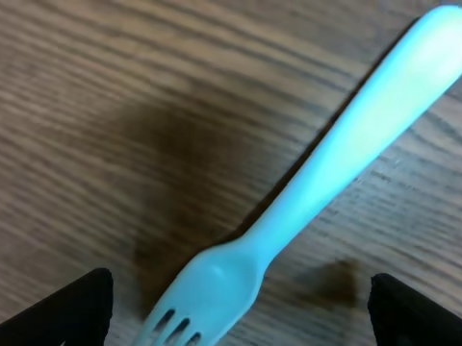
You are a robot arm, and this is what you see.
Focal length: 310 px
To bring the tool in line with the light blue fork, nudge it left.
